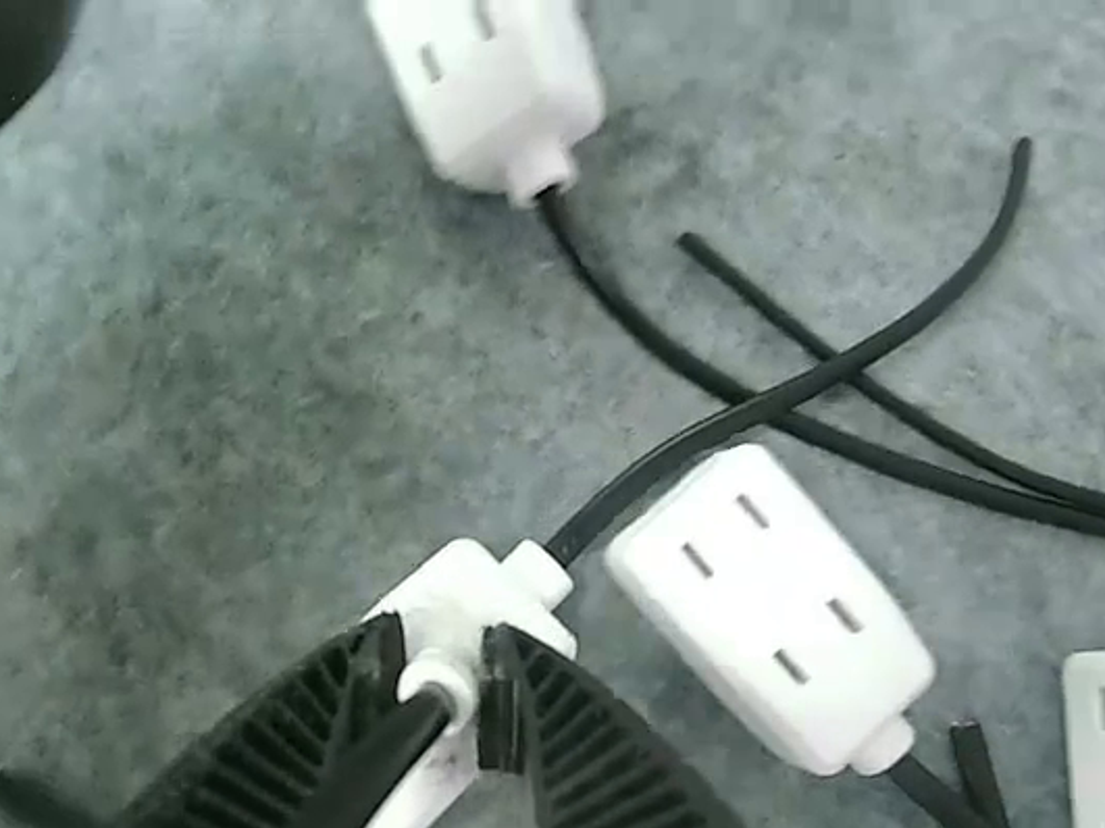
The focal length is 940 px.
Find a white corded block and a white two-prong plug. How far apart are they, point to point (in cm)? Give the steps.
White corded block: at (737, 566), depth ≈ 14.7 cm
White two-prong plug: at (496, 78), depth ≈ 15.4 cm
Offset in the image plane ≈ 8.8 cm
Depth offset = 15.4 - 14.7 = 0.7 cm
Straight-line distance = √(offset in the image plane² + depth offset²) = √(8.8² + 0.7²) = 8.8 cm
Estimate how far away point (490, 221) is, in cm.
17.5
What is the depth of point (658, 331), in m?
0.170
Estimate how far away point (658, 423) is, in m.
0.171
